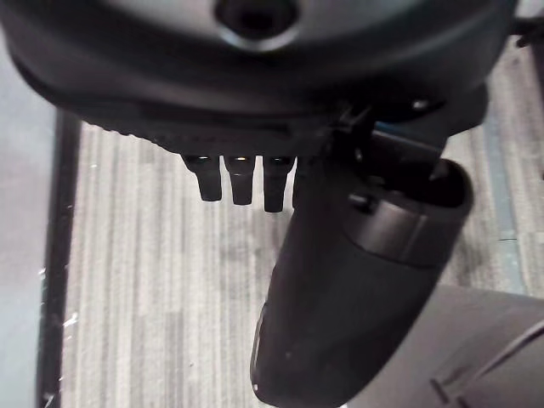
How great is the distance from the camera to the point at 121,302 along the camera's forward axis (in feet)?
1.883

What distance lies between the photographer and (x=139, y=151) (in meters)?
0.629

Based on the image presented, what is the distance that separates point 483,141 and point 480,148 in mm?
22

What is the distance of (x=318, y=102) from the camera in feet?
0.171

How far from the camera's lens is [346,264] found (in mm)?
68

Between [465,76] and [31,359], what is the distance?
2.301 ft

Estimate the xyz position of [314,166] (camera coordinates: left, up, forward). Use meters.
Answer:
(-0.012, 0.013, 0.074)

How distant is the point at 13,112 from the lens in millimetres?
436

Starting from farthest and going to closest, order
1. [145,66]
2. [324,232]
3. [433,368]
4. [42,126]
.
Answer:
[42,126], [433,368], [324,232], [145,66]

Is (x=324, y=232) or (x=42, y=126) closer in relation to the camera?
(x=324, y=232)

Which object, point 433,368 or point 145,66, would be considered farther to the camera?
point 433,368

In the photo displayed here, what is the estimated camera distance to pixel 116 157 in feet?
2.047

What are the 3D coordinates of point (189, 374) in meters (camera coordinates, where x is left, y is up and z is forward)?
(0.184, -0.355, 0.557)

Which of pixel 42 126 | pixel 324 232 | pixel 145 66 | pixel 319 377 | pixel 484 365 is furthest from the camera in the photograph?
pixel 42 126

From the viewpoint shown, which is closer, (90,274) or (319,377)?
(319,377)

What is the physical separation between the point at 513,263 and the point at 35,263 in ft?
3.550

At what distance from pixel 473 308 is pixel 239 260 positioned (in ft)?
1.587

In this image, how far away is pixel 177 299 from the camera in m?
0.581

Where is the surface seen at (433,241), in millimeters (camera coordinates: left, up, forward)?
(-39, -7, 62)

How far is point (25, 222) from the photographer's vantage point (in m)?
0.460

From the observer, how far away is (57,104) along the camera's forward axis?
0.056 m

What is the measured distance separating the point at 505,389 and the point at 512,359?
0.057 ft

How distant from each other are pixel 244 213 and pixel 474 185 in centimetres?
61.2
